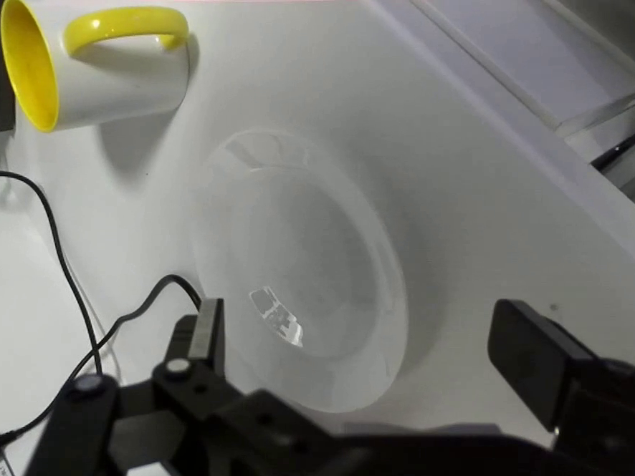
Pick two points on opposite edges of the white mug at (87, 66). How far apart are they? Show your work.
Real span ≈ 12.4 cm
Opposite edges: (6, 66), (190, 66)
Apparent span = 190 - 6 = 184 px
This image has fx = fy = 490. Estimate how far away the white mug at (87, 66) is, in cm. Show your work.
Distance from the camera = focal length × real span / apparent span = 490 × 12.4 / 184 = 33.0 cm
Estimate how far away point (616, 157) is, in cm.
27.2
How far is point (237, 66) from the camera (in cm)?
30.5
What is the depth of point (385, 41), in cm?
22.9
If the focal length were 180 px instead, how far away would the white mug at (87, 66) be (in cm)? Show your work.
Distance from the camera = focal length × real span / apparent span = 180 × 12.4 / 184 = 12.1 cm
